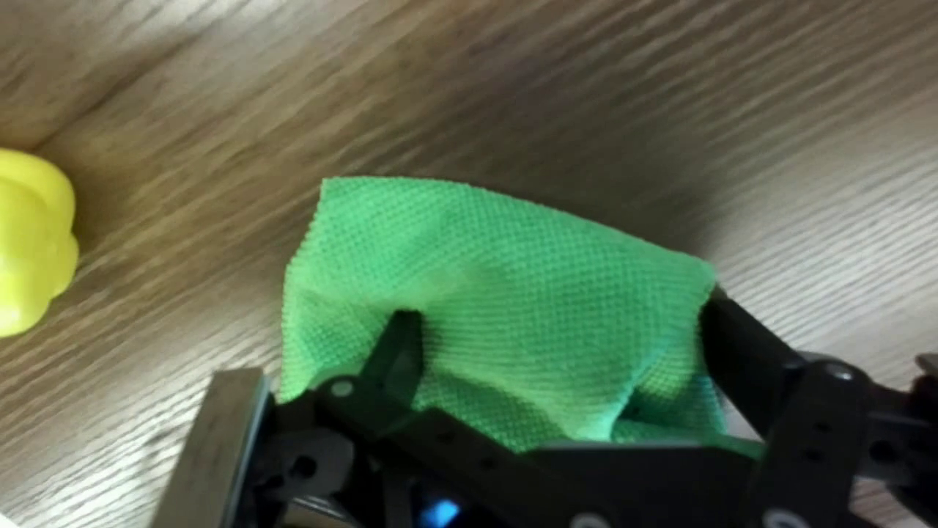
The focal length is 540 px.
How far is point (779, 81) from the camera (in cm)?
13.8
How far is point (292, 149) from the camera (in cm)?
14.3
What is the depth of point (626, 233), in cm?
15.5
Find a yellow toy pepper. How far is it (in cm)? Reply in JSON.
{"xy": [31, 242], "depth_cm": 13.1}
